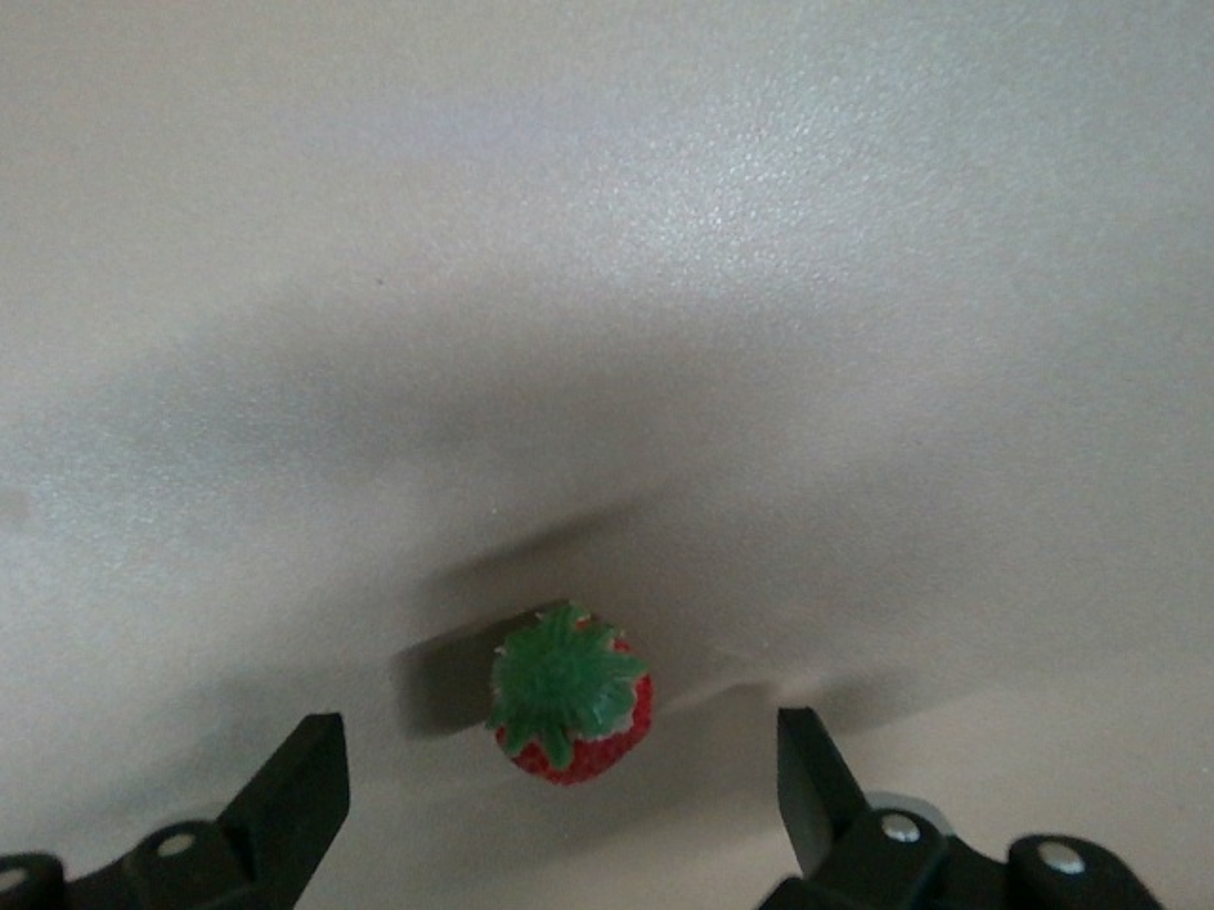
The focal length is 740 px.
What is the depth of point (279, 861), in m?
0.12
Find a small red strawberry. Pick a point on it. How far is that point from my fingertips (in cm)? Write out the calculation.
Where the fingertips would meet: at (563, 725), depth ~ 16.4 cm
Small red strawberry: at (571, 683), depth ~ 13.6 cm
Forward = object depth - fingertip depth = 13.6 - 16.4 = -2.8 cm
Right of the fingertips ~ 0.3 cm
Down from the fingertips ~ -1.8 cm
Straight-line distance = sqrt(forward**2 + right**2 + down**2) = sqrt((-2.8)**2 + 0.3**2 + (-1.8)**2) = 3.3 cm
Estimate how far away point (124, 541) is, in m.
0.15
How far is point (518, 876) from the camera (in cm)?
16.8
